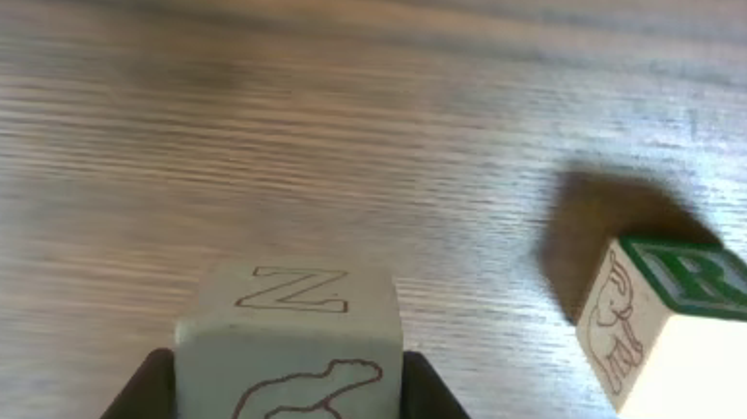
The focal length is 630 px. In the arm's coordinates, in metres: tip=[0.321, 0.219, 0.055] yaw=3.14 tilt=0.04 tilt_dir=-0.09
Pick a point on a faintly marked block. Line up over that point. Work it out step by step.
Faintly marked block: at (288, 335)
Spot straight below the gripper: (284, 386)
Gap right in the image: about 0.001 m
Gap up in the image: about 0.016 m
Image right, in the arm's axes = (cos(yaw), sin(yaw)) = (cos(3.14), sin(3.14)) = (-1.000, 0.002)
Image up, in the arm's axes = (-sin(yaw), cos(yaw)) = (-0.002, -1.000)
Move = gap right * image right + gap up * image up = 0.001 * (-1.000, 0.002) + 0.016 * (-0.002, -1.000) = (-0.001, -0.016) m
Goal = tip + move = (0.321, 0.219) + (-0.001, -0.016) = (0.320, 0.203) m
Length of the move = sqrt((-0.001)^2 + (-0.016)^2) = 0.016 m
Already lined up (within 0.02 m)? 0.016 < 0.02, so yes
